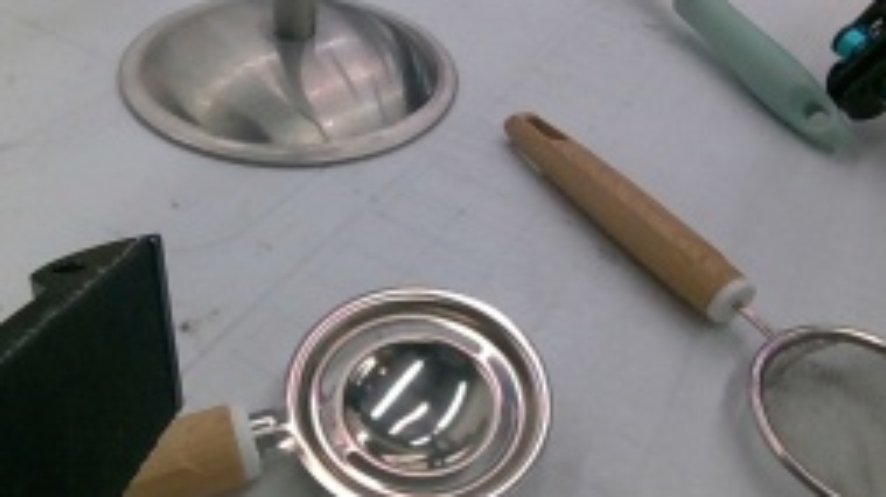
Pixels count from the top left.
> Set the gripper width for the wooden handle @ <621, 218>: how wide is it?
0.020 m.
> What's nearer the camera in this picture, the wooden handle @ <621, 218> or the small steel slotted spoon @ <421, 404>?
The small steel slotted spoon.
